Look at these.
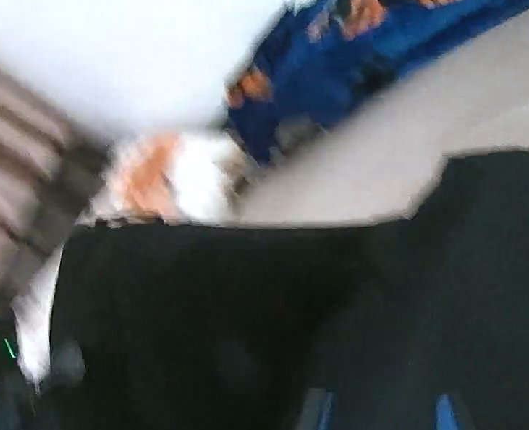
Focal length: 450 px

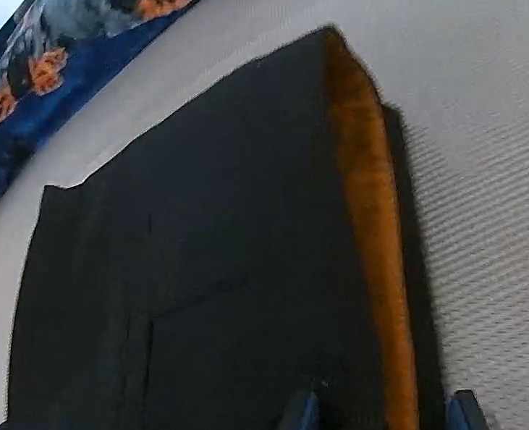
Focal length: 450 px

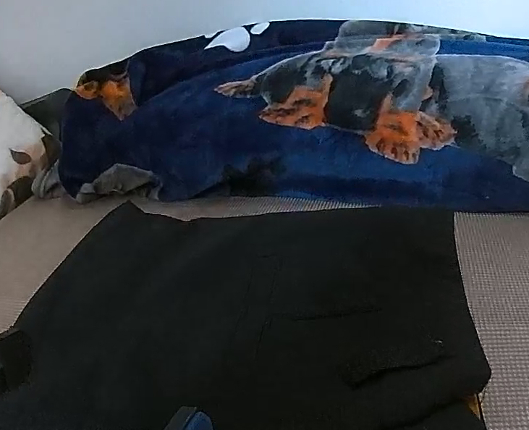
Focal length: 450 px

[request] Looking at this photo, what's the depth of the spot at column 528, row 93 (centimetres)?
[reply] 35.0
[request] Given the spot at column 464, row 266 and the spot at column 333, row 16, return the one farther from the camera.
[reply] spot at column 333, row 16
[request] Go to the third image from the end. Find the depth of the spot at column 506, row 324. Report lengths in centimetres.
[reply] 15.9
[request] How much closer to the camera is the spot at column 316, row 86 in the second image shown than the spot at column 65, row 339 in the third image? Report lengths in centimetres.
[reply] 9.1
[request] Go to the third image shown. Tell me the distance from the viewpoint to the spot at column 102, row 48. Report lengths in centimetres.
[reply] 63.8
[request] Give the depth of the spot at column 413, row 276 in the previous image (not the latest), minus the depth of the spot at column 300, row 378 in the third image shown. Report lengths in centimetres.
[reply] -6.4
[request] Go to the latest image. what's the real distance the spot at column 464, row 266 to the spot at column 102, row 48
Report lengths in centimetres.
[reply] 60.7
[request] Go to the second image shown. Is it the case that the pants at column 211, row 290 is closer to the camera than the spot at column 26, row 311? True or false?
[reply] True
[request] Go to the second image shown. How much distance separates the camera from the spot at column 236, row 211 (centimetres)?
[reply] 17.8
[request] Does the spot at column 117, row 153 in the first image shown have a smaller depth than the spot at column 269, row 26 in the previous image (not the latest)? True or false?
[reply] False
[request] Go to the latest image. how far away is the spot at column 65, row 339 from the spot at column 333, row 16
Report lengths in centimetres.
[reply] 46.2
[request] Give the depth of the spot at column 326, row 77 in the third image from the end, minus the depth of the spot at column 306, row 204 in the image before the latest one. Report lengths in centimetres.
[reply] 36.7
